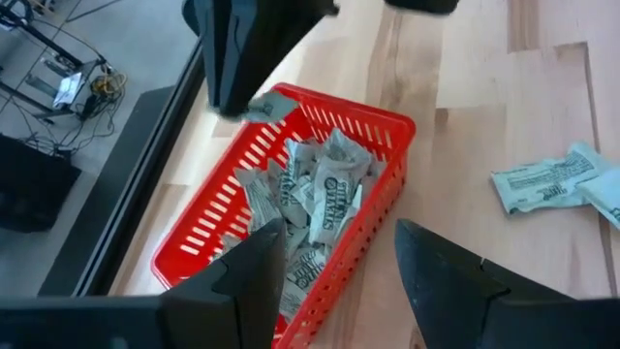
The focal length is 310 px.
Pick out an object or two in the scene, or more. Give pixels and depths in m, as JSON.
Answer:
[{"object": "sachet", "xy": [263, 107], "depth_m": 0.195}]

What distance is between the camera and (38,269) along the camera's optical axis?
1.828 meters

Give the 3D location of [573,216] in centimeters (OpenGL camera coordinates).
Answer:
(13.5, -2.0, -16.1)

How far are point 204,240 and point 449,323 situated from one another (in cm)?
18.3

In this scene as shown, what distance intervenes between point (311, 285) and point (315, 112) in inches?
4.47

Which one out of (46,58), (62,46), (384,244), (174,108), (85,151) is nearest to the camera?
(384,244)

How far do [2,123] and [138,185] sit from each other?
11.171 ft

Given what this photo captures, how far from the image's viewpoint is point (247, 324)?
0.064m

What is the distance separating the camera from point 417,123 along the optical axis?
0.225m

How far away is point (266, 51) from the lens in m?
0.159

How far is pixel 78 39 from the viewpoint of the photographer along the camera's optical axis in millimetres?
3079

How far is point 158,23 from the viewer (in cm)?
261.4

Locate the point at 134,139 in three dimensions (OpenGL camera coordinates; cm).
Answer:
(-113.5, 24.3, -198.1)

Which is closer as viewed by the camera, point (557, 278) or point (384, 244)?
point (557, 278)

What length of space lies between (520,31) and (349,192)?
0.172m

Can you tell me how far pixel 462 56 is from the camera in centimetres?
23.3

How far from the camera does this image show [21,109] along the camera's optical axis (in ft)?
8.608

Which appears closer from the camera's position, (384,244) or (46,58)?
(384,244)
